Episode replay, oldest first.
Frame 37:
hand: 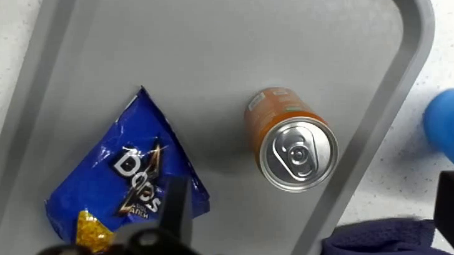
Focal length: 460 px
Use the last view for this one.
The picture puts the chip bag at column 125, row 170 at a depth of 37.1 cm.
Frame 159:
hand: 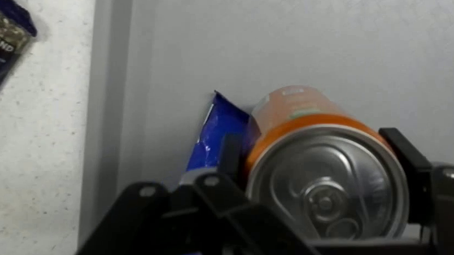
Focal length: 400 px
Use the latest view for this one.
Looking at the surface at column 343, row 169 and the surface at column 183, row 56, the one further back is the surface at column 183, row 56.
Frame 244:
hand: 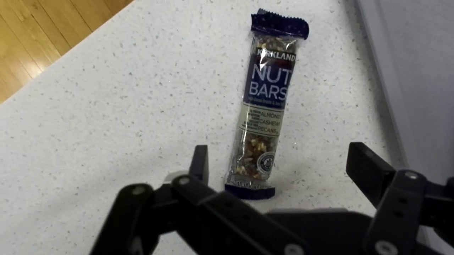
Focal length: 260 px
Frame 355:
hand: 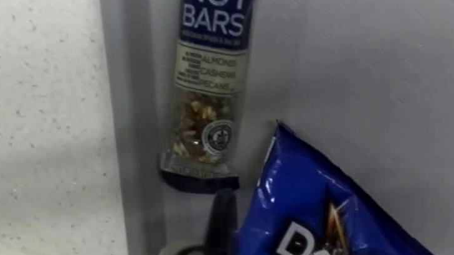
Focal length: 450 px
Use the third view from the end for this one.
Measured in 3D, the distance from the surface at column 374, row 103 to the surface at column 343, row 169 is 15.1 cm.
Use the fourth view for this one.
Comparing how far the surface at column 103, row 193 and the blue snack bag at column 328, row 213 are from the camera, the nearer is the blue snack bag at column 328, row 213.
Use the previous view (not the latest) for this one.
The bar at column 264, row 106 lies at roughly 20.8 cm from the camera.
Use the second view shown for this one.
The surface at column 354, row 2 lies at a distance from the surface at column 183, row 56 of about 12.1 cm.
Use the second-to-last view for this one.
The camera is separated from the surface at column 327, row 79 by 21.9 cm.
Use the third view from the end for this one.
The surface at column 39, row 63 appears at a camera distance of 29.0 cm.
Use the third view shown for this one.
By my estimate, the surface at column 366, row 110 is 22.1 cm from the camera.
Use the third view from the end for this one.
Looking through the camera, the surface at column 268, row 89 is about 27.8 cm away.
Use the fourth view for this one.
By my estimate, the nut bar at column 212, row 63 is 23.1 cm from the camera.
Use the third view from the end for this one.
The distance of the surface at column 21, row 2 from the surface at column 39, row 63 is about 4.4 cm.
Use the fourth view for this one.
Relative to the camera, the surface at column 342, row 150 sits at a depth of 25.4 cm.
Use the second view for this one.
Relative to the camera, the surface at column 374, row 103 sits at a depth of 27.3 cm.
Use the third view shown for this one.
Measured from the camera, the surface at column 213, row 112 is 23.2 cm away.
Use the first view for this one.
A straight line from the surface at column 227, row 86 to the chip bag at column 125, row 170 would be 11.2 cm long.
